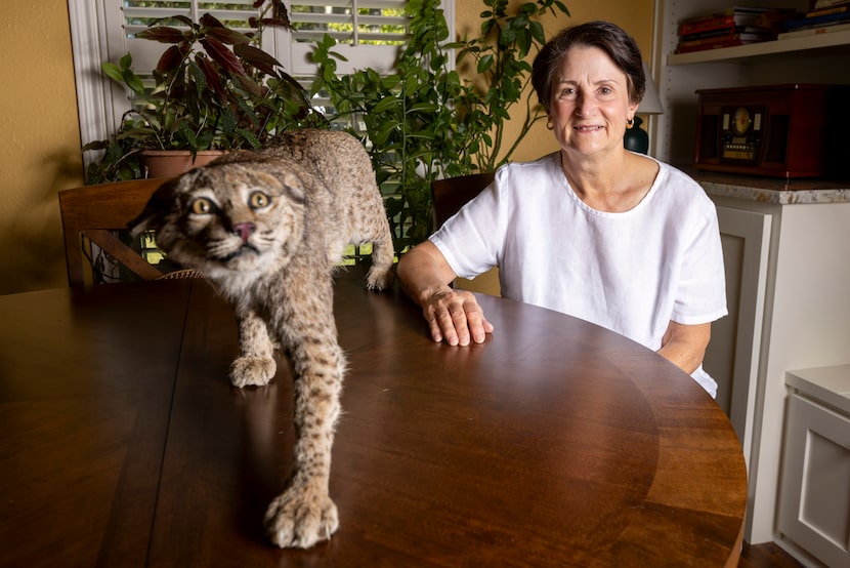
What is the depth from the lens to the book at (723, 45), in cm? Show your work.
Edges: (677, 45), (764, 40)
Physical size across the view ≈ 38.6 cm
Size in the image = √((764 - 677)² + (45 - 40)²) = 87 px
Focal length ≈ 700 px
Distance = focal length × physical size / size in the image = 700 × 38.6 / 87 = 310.6 cm
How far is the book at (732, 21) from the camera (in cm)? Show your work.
Edges: (678, 26), (769, 18)
Physical size across the view ≈ 37.8 cm
Size in the image = √((769 - 678)² + (26 - 18)²) = 91 px
Distance = focal length × physical size / size in the image = 700 × 37.8 / 91 = 290.8 cm
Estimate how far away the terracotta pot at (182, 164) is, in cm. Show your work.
Edges: (141, 154), (223, 154)
Physical size across the view ≈ 27.6 cm
Size in the image = 223 - 141 = 82 px
Distance = focal length × physical size / size in the image = 700 × 27.6 / 82 = 235.6 cm
